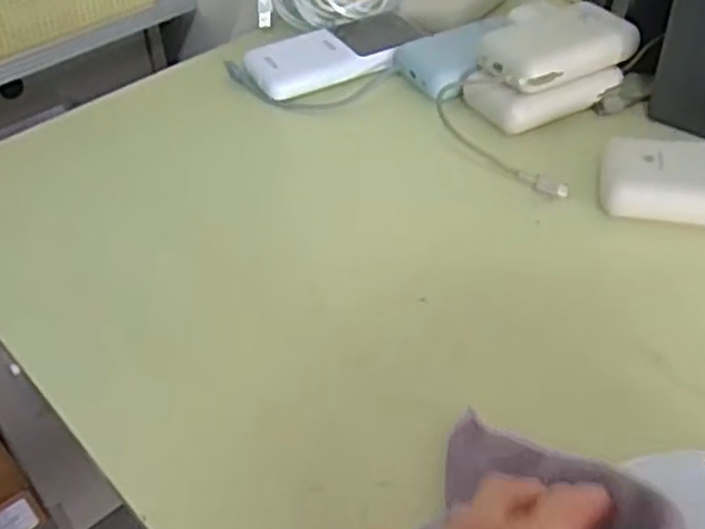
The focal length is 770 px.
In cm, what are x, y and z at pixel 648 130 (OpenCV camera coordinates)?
(20.4, -9.3, 53.7)

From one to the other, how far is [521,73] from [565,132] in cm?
5.8

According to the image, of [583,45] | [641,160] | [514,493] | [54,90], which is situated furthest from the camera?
[54,90]

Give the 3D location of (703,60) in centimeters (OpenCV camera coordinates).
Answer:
(22.7, -13.2, 50.3)

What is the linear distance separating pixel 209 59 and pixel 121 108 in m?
0.09

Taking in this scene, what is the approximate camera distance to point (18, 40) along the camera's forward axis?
67.1 cm

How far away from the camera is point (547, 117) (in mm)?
540

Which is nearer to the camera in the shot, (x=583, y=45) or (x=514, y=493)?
(x=514, y=493)

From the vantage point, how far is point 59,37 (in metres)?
0.69

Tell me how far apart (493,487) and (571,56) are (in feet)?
1.12

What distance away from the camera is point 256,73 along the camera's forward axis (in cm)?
60.5

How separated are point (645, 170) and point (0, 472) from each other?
0.99 m

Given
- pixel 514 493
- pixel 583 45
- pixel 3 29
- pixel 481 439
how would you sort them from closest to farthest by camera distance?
pixel 514 493
pixel 481 439
pixel 583 45
pixel 3 29

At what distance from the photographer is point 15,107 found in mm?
754

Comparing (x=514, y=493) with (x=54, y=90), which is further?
(x=54, y=90)

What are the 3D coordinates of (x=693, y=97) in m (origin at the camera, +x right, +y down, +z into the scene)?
(0.227, -0.111, 0.518)

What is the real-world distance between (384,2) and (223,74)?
16.1 centimetres

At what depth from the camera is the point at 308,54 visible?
2.015 ft

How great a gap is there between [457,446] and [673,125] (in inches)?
12.26

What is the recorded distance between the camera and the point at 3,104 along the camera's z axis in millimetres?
745

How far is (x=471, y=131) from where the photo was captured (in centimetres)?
56.1

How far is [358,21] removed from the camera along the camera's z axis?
2.195 ft

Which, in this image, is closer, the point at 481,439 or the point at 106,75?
the point at 481,439
